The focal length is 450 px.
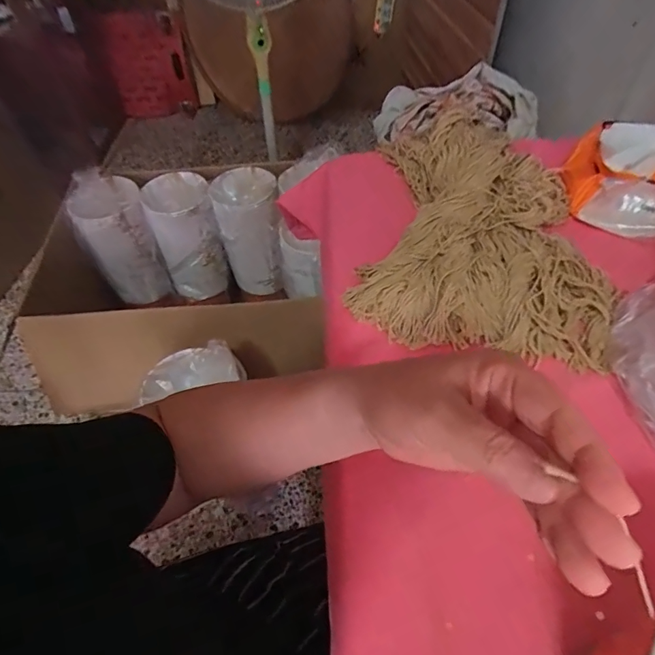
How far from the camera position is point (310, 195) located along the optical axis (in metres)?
0.67

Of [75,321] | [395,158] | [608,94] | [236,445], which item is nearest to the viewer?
[236,445]

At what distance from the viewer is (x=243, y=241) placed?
3.817 ft

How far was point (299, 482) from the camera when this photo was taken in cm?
110.3

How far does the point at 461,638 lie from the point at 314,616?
0.22 metres

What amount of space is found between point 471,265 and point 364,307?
4.21 inches

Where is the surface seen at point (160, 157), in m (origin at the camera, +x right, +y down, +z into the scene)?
(-0.903, -0.917, 2.410)

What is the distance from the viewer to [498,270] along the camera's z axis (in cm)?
41.4

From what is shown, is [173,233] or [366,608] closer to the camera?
[366,608]

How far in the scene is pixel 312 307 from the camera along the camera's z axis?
0.87 m

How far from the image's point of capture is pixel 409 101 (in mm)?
1257

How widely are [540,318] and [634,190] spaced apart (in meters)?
0.23

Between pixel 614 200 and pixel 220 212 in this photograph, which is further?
pixel 220 212

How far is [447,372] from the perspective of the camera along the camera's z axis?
0.685 feet

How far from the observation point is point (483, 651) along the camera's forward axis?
0.28 m

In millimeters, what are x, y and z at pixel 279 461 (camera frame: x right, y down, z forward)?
(-32, 91, 302)

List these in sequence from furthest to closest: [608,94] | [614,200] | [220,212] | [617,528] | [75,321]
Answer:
[608,94], [220,212], [75,321], [614,200], [617,528]

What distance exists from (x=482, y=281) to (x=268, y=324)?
0.55 m

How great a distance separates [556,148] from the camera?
2.210 feet

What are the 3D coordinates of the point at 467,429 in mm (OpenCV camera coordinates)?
(59, 43, 187)

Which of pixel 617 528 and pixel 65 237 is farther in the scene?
pixel 65 237

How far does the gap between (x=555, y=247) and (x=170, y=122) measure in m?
2.05

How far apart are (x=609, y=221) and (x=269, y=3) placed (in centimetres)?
123.0
